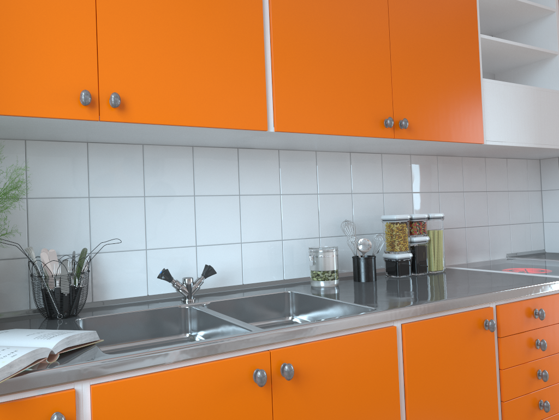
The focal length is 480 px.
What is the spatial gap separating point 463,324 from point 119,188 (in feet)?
3.95

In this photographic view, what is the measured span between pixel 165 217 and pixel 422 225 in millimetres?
1090

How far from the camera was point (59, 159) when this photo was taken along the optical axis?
5.16 ft

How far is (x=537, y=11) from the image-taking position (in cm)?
239

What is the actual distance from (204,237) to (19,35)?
0.90 m

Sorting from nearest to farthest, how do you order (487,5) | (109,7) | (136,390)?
(136,390), (109,7), (487,5)

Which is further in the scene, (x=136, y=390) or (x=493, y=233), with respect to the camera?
(x=493, y=233)

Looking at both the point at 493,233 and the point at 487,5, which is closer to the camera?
the point at 487,5

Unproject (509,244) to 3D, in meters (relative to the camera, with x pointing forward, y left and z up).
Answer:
(2.70, -1.36, -0.22)

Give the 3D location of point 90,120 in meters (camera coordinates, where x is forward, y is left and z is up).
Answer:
(1.28, 0.46, 0.22)

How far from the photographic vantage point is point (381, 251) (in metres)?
2.24

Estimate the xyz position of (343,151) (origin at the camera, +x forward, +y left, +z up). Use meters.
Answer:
(2.15, -0.35, 0.23)

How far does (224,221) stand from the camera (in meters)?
1.85

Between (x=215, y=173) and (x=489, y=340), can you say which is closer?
(x=489, y=340)

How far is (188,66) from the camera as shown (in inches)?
56.0

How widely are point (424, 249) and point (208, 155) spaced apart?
1.01 meters

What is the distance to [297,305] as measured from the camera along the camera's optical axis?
1742 millimetres

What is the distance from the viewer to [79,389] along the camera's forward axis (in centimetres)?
96

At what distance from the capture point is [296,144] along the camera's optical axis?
1.87 metres

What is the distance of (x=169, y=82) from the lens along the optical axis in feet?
4.57

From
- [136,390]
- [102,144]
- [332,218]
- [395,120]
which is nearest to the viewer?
[136,390]

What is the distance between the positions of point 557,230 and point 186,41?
244 centimetres

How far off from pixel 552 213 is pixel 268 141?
6.48 feet
